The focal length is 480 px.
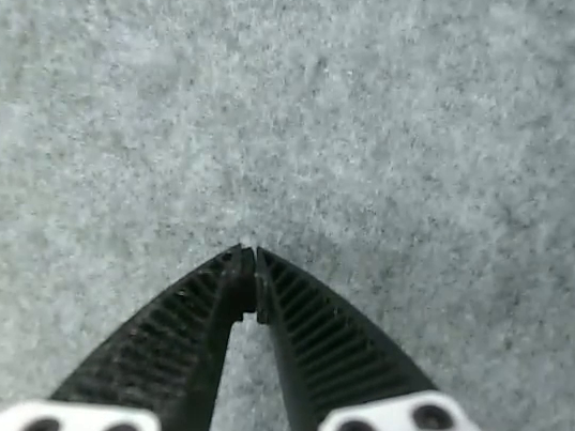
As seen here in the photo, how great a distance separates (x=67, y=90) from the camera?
0.140 metres

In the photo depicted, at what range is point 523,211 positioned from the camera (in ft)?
0.445

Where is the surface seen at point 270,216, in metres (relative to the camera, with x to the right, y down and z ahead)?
(-0.005, 0.000, 0.138)

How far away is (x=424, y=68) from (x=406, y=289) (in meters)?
0.062

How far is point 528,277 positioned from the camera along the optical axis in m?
0.136

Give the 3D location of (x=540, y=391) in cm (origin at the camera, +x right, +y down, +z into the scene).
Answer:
(6.9, 4.8, 13.5)

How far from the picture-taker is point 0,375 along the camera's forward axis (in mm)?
140

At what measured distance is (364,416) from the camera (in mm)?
74

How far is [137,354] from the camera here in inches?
3.57

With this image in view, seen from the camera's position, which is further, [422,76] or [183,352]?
[422,76]

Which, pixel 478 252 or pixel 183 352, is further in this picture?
pixel 478 252

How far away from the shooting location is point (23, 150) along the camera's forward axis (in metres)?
0.140

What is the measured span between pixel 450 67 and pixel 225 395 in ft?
0.365

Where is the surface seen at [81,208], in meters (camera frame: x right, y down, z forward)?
(-0.059, -0.002, 0.140)

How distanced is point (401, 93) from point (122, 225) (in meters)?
0.088

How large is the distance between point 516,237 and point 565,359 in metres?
0.035

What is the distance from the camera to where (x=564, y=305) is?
13.5 centimetres

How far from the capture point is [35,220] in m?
0.140

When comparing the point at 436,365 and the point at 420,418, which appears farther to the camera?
the point at 436,365

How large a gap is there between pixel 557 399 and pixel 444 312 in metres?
0.038

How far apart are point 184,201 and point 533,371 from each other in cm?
10.7
